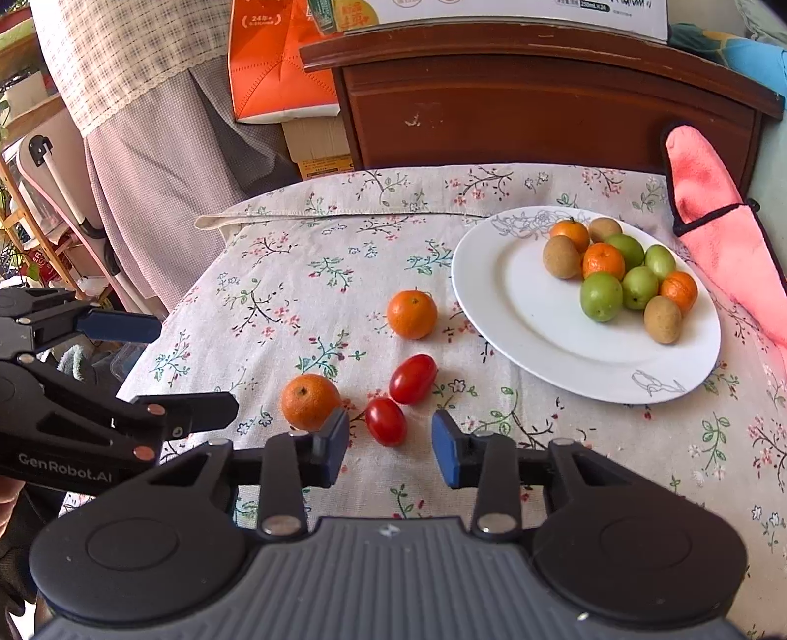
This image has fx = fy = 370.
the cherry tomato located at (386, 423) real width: 19 mm
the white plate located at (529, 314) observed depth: 220 mm
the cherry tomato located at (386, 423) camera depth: 174 mm
